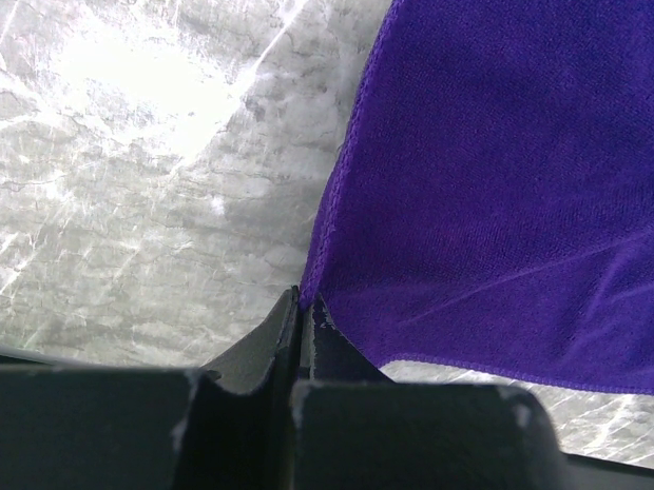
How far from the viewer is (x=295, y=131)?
15.0 centimetres

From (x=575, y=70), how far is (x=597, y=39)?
1.1 cm

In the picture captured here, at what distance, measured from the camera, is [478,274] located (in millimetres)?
180

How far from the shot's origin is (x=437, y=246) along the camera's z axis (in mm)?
173

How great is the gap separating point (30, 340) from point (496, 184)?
0.715 feet

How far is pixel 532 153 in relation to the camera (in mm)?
157

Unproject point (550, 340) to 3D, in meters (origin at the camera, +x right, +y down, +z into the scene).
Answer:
(0.112, 0.048, 0.207)

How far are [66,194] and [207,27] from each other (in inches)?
3.22

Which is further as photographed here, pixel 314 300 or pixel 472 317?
pixel 472 317

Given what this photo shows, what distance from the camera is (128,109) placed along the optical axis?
14.1 centimetres

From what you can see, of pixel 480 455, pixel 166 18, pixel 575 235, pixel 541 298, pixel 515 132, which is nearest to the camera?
pixel 480 455

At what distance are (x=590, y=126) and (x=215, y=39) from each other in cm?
13.7

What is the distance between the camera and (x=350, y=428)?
31 mm

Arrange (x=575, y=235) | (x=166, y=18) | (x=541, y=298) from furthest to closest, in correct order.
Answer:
(x=541, y=298) > (x=575, y=235) > (x=166, y=18)

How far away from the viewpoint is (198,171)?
6.08 inches

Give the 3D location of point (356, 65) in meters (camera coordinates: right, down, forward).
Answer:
(0.010, -0.061, 0.141)

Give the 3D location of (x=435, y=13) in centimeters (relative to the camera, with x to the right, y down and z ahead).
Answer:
(3.5, -7.4, 13.3)

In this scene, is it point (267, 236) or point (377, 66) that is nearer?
point (377, 66)

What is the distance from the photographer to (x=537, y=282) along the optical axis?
7.38 inches

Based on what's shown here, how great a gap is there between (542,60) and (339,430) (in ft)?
0.501

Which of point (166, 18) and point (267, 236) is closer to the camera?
point (166, 18)

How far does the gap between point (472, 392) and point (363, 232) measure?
0.134 meters

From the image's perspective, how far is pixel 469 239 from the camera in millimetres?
172
